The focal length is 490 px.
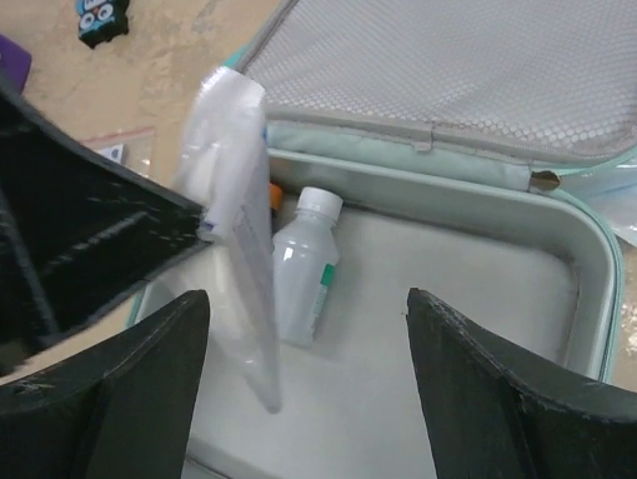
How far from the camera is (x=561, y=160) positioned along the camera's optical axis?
23.0cm

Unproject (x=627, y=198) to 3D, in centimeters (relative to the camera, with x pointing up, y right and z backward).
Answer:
(2.4, 18.0, -28.7)

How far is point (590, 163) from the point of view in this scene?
8.88 inches

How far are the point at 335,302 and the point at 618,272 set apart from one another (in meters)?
0.172

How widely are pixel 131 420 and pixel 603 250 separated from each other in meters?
0.214

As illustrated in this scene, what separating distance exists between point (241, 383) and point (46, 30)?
0.449 metres

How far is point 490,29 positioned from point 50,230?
257 mm

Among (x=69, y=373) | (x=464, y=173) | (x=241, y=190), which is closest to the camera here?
(x=69, y=373)

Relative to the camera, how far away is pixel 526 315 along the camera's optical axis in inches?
11.56

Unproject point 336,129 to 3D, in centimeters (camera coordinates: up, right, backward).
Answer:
(6.2, 1.0, -27.9)

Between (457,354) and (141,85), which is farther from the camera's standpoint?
(141,85)

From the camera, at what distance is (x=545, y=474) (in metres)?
0.063

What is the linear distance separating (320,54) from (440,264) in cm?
15.6

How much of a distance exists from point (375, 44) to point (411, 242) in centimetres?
12.8

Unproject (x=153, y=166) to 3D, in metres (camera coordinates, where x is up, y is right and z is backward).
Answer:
(0.064, -0.146, -0.430)

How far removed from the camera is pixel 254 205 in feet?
0.642

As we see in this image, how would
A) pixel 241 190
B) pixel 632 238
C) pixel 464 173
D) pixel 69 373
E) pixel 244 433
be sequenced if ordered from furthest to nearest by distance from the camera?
pixel 244 433, pixel 632 238, pixel 464 173, pixel 241 190, pixel 69 373

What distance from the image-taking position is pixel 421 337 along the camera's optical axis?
132mm

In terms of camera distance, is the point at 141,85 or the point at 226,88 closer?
the point at 226,88

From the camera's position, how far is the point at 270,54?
0.332 meters

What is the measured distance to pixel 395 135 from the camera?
26.5 centimetres

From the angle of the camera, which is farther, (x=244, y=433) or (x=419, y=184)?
(x=244, y=433)

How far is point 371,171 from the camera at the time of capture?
0.892 ft
